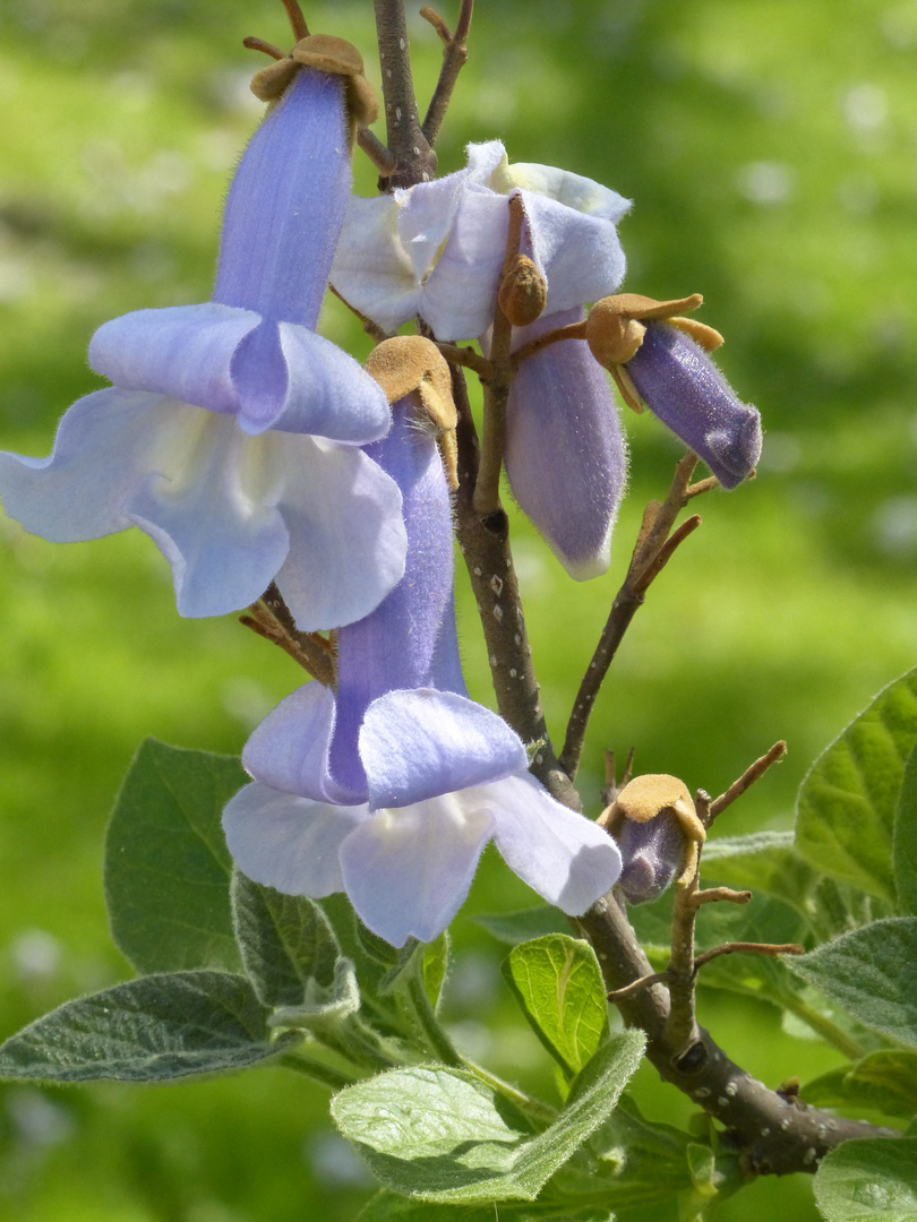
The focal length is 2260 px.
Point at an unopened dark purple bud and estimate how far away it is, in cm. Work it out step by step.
Pixel: (696, 402)
Edges: (644, 335), (750, 473)
Span in the image = √((750 − 644)² + (473 − 335)²) = 174 px
True span ≈ 1.8 cm
Distance = focal length × true span ÷ span in the image = 2260 × 1.8 ÷ 174 = 23.4 cm
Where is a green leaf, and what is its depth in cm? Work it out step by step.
Pixel: (473, 1129)
Edges: (349, 1139), (613, 1108)
Span in the image = √((613 − 349)² + (1139 − 1108)²) = 266 px
True span ≈ 2.7 cm
Distance = focal length × true span ÷ span in the image = 2260 × 2.7 ÷ 266 = 22.9 cm
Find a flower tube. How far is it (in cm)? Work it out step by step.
Pixel: (405, 755)
Edges: (414, 936), (419, 340)
Span in the image = √((419 − 414)² + (936 − 340)²) = 596 px
True span ≈ 6.0 cm
Distance = focal length × true span ÷ span in the image = 2260 × 6.0 ÷ 596 = 22.8 cm
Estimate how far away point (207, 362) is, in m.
0.21
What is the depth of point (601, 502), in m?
0.25
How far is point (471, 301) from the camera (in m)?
0.23
